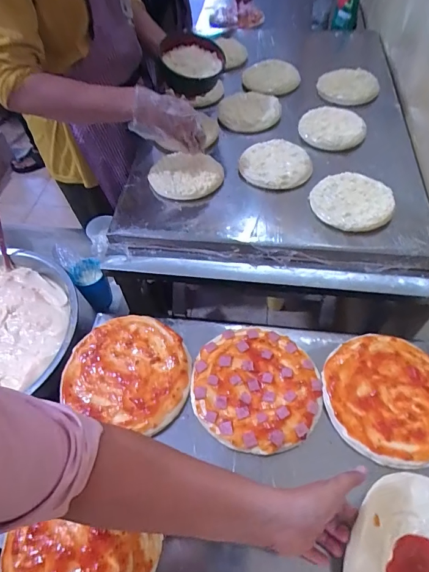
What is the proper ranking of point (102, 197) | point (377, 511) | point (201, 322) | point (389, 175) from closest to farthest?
1. point (377, 511)
2. point (201, 322)
3. point (389, 175)
4. point (102, 197)

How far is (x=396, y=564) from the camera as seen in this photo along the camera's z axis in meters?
0.433

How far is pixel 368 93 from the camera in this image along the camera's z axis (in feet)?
3.109

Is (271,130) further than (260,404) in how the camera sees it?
Yes

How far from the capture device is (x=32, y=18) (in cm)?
60.3

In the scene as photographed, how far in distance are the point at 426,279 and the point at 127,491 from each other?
1.905ft

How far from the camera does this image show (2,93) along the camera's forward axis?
0.671 m

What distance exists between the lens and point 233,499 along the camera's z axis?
371mm

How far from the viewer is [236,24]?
141.8 centimetres

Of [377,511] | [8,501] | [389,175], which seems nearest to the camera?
[8,501]

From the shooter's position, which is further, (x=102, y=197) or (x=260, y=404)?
(x=102, y=197)

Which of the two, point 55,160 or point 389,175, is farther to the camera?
point 55,160

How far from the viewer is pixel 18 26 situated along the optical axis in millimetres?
607

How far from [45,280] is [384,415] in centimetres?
70.1

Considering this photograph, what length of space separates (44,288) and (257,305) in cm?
85.3

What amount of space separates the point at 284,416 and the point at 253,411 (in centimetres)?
4.6

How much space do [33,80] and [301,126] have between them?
0.561 meters

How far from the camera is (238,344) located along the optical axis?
622mm

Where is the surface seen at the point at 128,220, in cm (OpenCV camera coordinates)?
(-16.1, -12.2, 69.9)

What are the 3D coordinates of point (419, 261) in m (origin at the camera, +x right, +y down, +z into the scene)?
(0.358, -0.042, 0.654)

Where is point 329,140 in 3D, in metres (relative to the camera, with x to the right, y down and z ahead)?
(0.255, -0.322, 0.829)

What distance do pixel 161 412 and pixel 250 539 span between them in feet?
0.762

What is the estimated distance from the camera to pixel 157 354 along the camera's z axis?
61.1 cm
